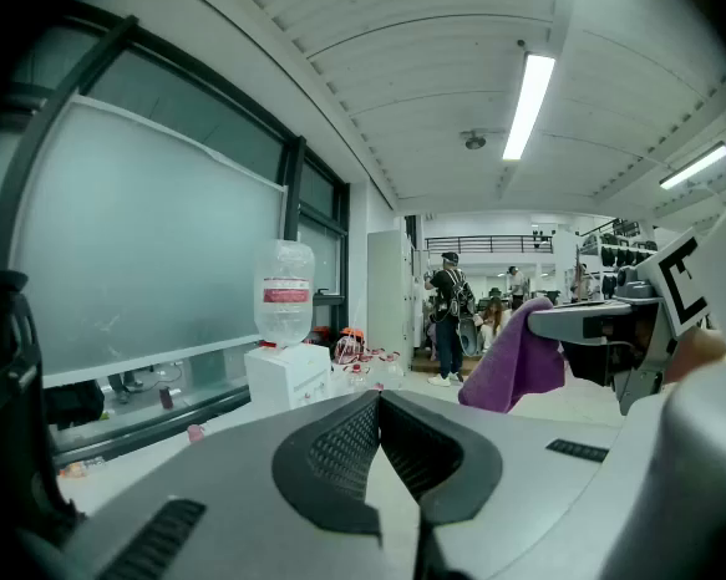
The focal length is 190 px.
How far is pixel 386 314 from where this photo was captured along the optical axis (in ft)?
6.649

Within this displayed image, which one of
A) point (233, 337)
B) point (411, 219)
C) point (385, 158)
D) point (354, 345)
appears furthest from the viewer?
point (411, 219)

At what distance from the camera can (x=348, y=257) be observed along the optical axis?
2.226 meters

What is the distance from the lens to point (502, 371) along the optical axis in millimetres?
157

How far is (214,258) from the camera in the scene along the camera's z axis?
3.167ft

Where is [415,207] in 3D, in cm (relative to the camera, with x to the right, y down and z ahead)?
(92.0, -149.6, 315.2)

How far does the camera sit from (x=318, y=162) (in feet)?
5.947

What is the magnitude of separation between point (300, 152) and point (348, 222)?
3.147 feet

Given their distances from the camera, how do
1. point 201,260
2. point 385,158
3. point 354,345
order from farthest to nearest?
point 385,158, point 354,345, point 201,260

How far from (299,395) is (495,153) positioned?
3.052 meters

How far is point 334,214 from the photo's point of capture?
2.240 metres

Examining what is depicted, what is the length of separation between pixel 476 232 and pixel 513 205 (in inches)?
101.41

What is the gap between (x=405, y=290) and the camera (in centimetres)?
208.0

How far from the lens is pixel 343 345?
190.6 centimetres

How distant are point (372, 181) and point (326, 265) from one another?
1.382m

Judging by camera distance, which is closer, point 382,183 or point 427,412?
point 427,412

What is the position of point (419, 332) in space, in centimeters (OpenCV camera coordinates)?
(83.2, 63.9, 266.6)

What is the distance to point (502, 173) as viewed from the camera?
6.837 ft

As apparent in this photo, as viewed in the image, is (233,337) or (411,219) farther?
(411,219)

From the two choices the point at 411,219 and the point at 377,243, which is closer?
the point at 377,243

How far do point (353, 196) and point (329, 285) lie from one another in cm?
119.3

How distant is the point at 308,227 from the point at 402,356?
65.66 inches

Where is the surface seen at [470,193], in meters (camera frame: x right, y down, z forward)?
(1.827, -1.704, 2.787)
